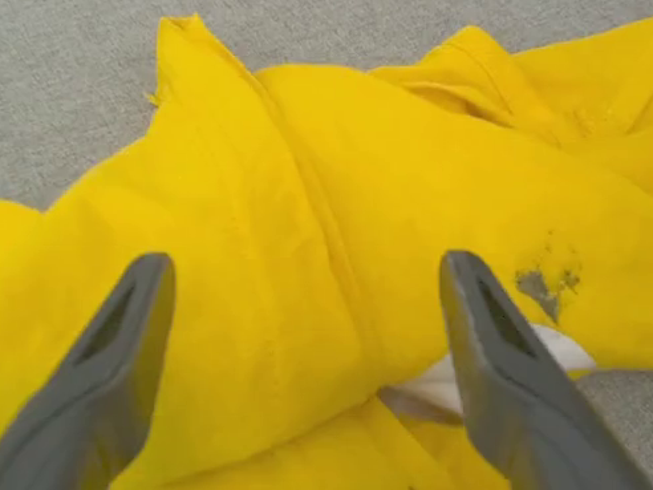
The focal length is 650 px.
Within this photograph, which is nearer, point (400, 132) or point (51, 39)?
point (400, 132)

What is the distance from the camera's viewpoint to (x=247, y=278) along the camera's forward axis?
132 millimetres

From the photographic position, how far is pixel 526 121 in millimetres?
202

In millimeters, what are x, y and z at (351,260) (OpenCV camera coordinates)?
(5, 3, 143)

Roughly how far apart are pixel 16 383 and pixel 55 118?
0.332ft

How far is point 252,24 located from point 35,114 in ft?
0.277

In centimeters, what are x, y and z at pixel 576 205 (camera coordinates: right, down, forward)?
(6.3, -1.0, 16.2)

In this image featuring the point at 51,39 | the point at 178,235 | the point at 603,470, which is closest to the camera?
the point at 603,470

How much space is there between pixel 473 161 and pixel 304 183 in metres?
0.045

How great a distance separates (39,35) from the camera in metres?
0.229

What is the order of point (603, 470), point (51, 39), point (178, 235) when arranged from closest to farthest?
point (603, 470), point (178, 235), point (51, 39)

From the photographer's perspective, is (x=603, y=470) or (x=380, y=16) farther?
(x=380, y=16)

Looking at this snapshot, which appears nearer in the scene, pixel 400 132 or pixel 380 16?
pixel 400 132

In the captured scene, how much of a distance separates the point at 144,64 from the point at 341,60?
0.069 meters

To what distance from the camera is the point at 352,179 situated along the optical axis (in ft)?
0.520

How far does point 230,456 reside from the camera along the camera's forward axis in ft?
0.411

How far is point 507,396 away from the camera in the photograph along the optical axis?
8.0 cm

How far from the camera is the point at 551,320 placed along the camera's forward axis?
15.1 centimetres

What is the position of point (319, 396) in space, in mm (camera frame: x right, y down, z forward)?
(-1, 29, 126)

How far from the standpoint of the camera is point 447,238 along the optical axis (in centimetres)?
15.2

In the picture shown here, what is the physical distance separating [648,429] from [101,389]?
5.81 inches

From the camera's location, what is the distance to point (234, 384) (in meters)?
0.126

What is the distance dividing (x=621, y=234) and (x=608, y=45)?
0.346 feet
